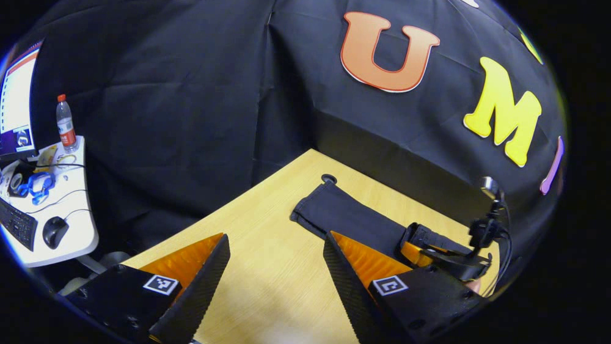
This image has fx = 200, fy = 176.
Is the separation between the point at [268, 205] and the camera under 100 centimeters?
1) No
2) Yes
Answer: 2
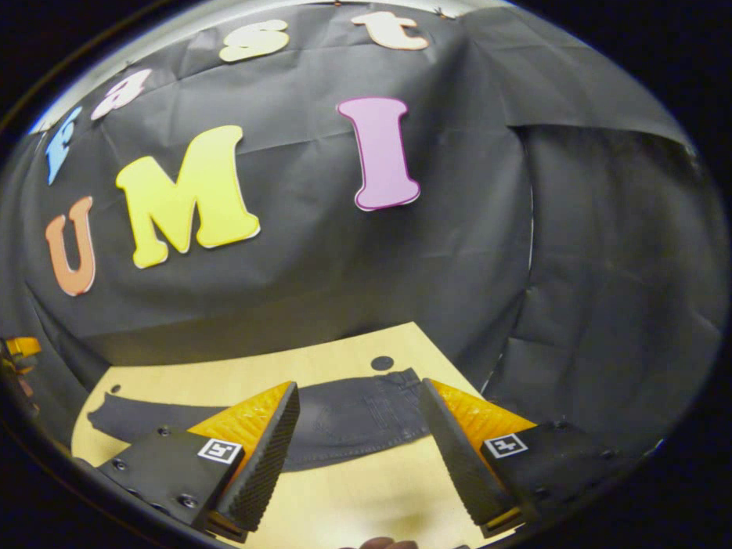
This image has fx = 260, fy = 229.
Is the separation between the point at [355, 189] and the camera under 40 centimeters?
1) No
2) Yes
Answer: 1
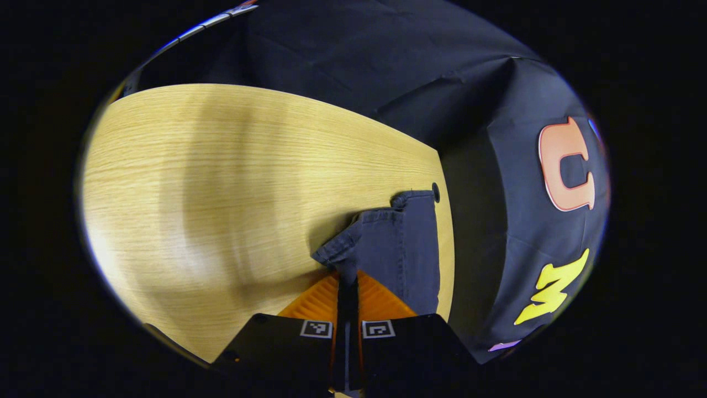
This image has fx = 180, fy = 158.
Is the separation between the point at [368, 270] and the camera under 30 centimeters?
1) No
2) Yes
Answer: 2
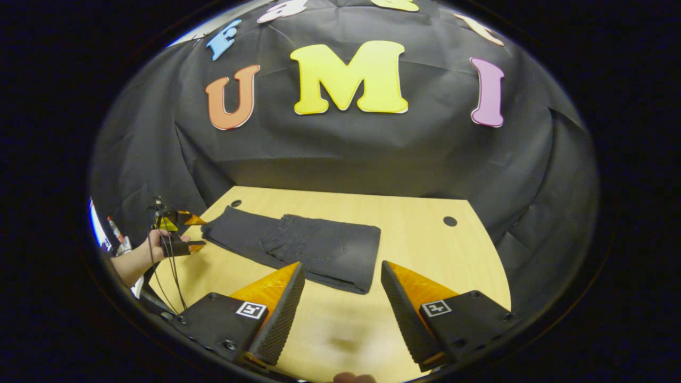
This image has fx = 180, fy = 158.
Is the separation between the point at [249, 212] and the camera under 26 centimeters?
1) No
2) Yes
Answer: 1
